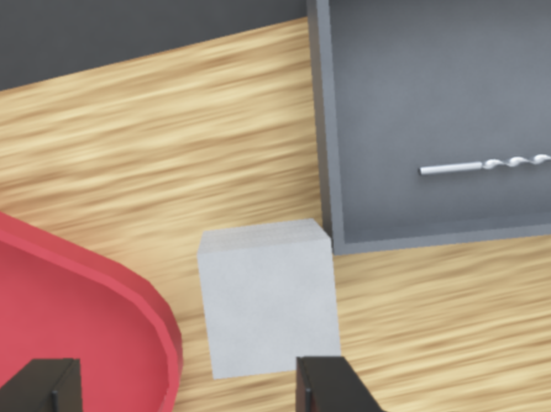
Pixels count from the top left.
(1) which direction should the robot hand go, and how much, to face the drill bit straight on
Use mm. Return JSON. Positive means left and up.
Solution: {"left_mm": -108, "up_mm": 48}
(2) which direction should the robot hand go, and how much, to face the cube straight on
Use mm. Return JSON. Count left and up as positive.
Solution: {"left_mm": -21, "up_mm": 4}
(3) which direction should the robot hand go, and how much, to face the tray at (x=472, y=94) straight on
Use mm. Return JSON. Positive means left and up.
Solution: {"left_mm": -104, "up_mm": 76}
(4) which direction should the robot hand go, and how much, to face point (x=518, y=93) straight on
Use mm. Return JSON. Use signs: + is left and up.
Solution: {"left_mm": -122, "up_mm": 76}
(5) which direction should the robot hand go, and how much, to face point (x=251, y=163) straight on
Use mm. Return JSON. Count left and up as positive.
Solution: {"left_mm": -17, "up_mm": 48}
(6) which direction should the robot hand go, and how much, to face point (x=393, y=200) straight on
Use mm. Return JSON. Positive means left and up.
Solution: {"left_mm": -75, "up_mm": 33}
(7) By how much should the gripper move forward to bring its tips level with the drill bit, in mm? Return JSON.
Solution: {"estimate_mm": 116}
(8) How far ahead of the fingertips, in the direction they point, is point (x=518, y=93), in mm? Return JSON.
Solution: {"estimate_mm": 119}
